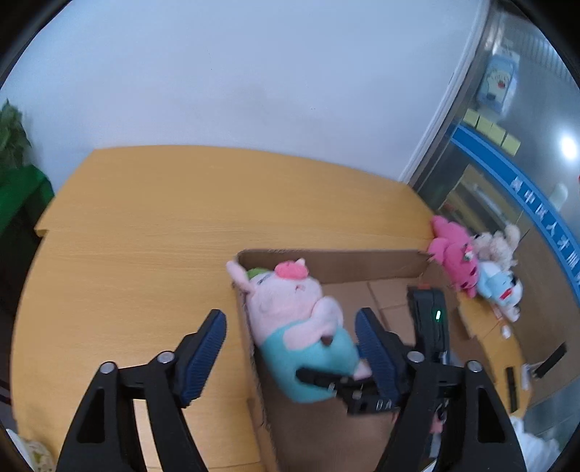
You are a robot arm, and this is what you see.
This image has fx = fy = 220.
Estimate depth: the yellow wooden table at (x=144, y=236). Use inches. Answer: 13.2 in
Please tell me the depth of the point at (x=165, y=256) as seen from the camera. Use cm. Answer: 32.6 cm
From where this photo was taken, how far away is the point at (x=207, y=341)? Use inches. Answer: 3.6 in
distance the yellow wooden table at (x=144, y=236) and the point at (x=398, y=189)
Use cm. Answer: 97.2 cm
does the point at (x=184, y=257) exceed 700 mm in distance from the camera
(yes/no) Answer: no
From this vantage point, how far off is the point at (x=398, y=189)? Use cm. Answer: 89.8 cm
